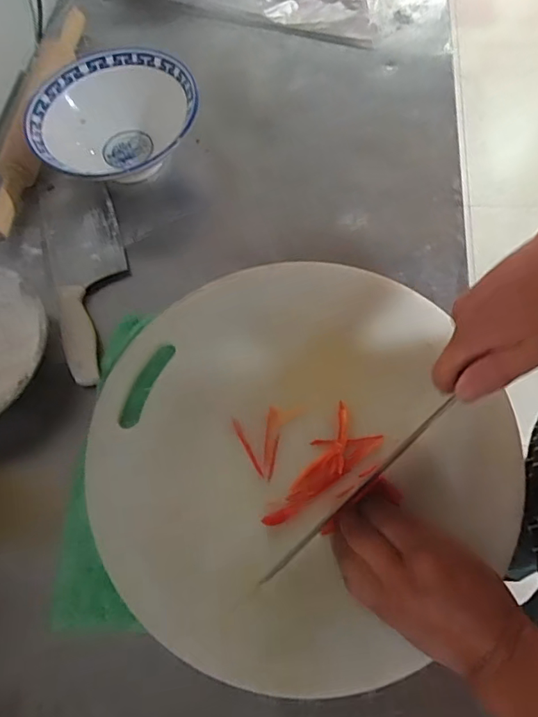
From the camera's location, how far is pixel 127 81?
0.587m

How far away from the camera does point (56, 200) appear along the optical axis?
584 millimetres

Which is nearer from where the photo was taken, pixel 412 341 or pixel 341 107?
pixel 412 341

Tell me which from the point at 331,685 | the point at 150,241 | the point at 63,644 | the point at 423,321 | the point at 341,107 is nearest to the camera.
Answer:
the point at 331,685

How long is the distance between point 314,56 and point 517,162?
1.347 metres

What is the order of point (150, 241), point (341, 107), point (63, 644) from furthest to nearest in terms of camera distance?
1. point (341, 107)
2. point (150, 241)
3. point (63, 644)

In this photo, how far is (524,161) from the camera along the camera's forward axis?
1.699 metres

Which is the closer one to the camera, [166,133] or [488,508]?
[488,508]

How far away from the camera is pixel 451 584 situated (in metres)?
0.307

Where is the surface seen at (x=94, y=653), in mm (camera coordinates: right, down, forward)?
(-138, 233, 382)

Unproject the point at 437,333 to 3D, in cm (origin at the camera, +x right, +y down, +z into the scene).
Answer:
(15.7, -2.4, 45.3)

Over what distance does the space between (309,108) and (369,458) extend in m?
0.460

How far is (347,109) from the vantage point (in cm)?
62.2

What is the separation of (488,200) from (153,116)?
1.413 metres

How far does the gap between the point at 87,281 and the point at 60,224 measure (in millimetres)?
95

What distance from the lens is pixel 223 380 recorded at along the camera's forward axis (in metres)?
0.455

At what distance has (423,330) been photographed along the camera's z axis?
18.02 inches

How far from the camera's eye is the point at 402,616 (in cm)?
32.3

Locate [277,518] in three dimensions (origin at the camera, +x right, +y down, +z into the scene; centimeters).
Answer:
(0.7, 13.3, 40.2)

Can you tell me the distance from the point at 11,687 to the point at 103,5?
34.30 inches

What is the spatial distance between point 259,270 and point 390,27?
445mm

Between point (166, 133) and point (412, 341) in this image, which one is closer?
point (412, 341)

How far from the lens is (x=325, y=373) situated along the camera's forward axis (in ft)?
1.484
